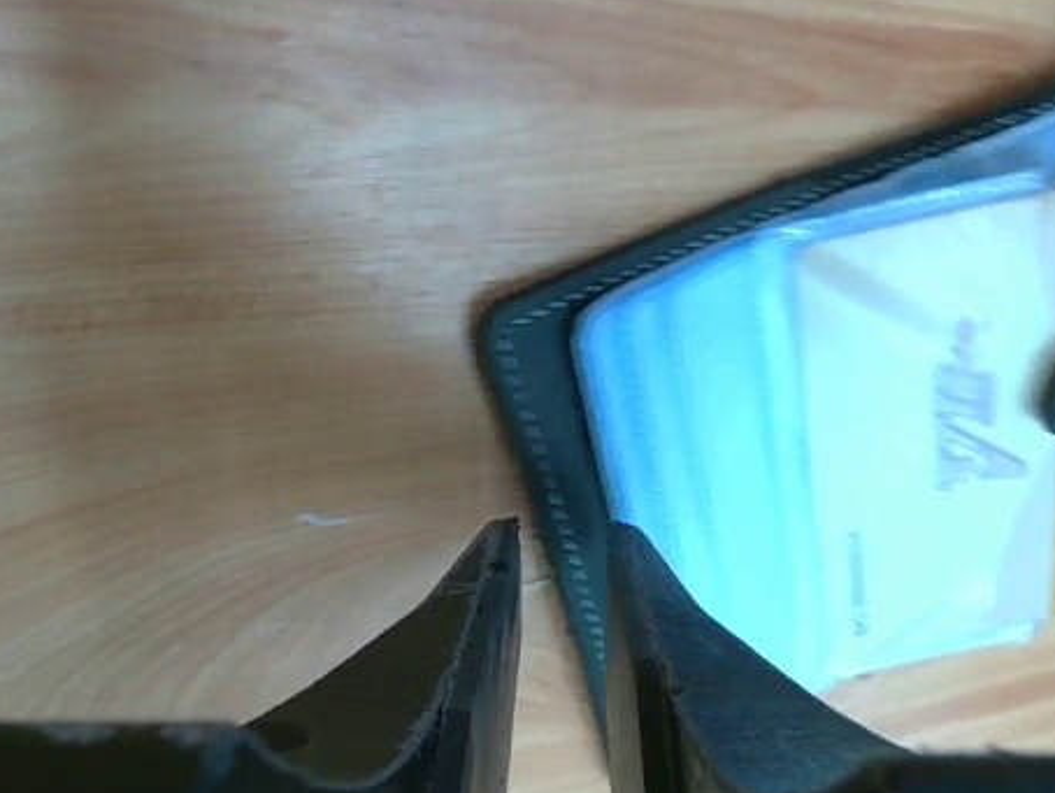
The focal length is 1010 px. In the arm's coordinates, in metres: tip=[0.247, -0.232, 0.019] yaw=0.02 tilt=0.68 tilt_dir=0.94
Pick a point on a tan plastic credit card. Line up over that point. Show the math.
Tan plastic credit card: pixel (951, 298)
Where the gripper would land: (545, 527)
Offset right in the picture ~ 0.066 m
Offset up in the picture ~ 0.033 m
Picture right, in the arm's axes = (cos(yaw), sin(yaw)) = (cos(0.02), sin(0.02)) = (1.000, 0.020)
Picture up, in the arm's axes = (-sin(yaw), cos(yaw)) = (-0.020, 1.000)
Move = offset right * picture right + offset up * picture up = 0.066 * (1.000, 0.020) + 0.033 * (-0.020, 1.000) = (0.065, 0.034) m
Goal = tip + move = (0.247, -0.232) + (0.065, 0.034) = (0.312, -0.198) m
Length of the move = sqrt(0.065**2 + 0.034**2) = 0.073 m
Already lined up (within 0.02 m)? 0.073 >= 0.02, so no
